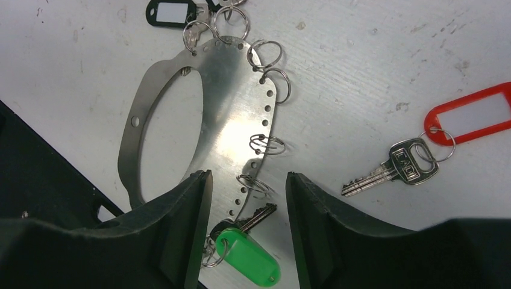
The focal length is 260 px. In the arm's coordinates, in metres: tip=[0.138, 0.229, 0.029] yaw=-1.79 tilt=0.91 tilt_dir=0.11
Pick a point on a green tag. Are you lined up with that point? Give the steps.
Green tag: at (247, 257)
Where the gripper would land if lowered vertically: (265, 170)
Error right in the image ≈ -0.010 m
Error up in the image ≈ -0.060 m
Image right, in the arm's axes = (cos(yaw), sin(yaw)) = (cos(-1.79), sin(-1.79)) = (-0.217, -0.976)
Image up, in the arm's axes = (-sin(yaw), cos(yaw)) = (0.976, -0.217)
Move = error right * image right + error up * image up = -0.010 * (-0.217, -0.976) + (-0.060) * (0.976, -0.217) = (-0.056, 0.023) m
Goal = tip + move = (0.138, 0.229) + (-0.056, 0.023) = (0.082, 0.252) m
Distance to move = sqrt((-0.056)^2 + 0.023^2) = 0.061 m
Lined up (within 0.02 m)? 0.061 >= 0.02, so no
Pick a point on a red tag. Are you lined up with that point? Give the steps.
Red tag: at (444, 139)
Where the gripper would land if lowered vertically: (265, 170)
Error right in the image ≈ 0.101 m
Error up in the image ≈ 0.021 m
Image right, in the arm's axes = (cos(yaw), sin(yaw)) = (cos(-1.79), sin(-1.79)) = (-0.217, -0.976)
Image up, in the arm's axes = (-sin(yaw), cos(yaw)) = (0.976, -0.217)
Move = error right * image right + error up * image up = 0.101 * (-0.217, -0.976) + 0.021 * (0.976, -0.217) = (-0.001, -0.103) m
Goal = tip + move = (0.138, 0.229) + (-0.001, -0.103) = (0.137, 0.126) m
Distance to move = sqrt((-0.001)^2 + (-0.103)^2) = 0.103 m
Lined up (within 0.02 m)? 0.103 >= 0.02, so no
